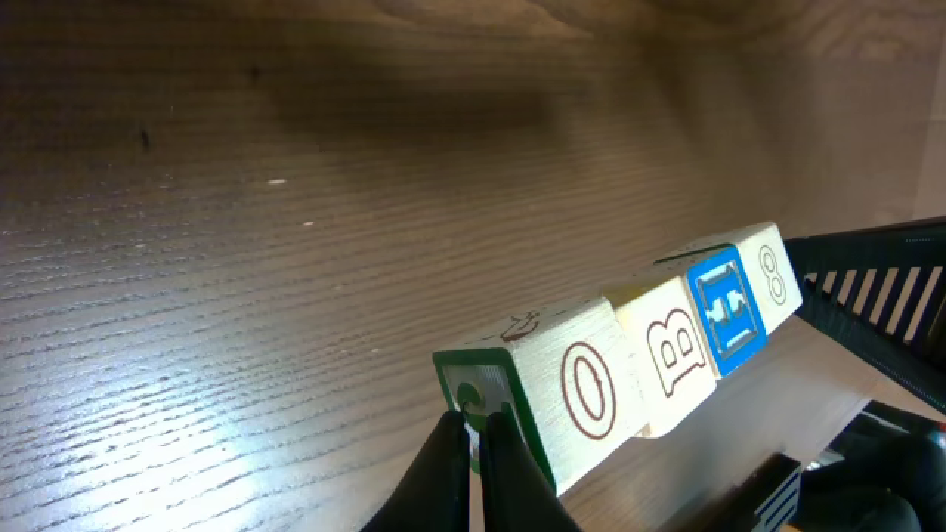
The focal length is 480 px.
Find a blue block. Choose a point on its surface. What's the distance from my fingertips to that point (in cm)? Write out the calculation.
Where the fingertips would meet: pixel (470, 437), depth ≈ 9.5 cm
Blue block: pixel (727, 309), depth ≈ 12.5 cm
Ahead = object depth − fingertip depth = 12.5 − 9.5 = 3.0 cm
Right of the fingertips ≈ 6.7 cm
Down from the fingertips ≈ -2.3 cm
Distance = √(ahead² + right² + down²) = √(3.0² + 6.7² + (-2.3)²) = 7.7 cm
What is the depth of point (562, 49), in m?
0.232
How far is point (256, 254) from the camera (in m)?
0.164
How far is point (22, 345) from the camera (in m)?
0.131
